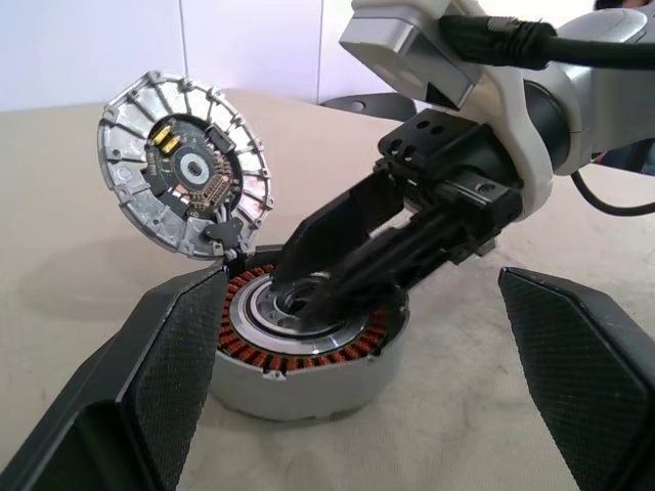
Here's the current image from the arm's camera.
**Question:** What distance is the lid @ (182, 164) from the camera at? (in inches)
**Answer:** 7.0 in

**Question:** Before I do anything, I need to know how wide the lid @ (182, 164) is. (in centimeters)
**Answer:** 8.4 cm

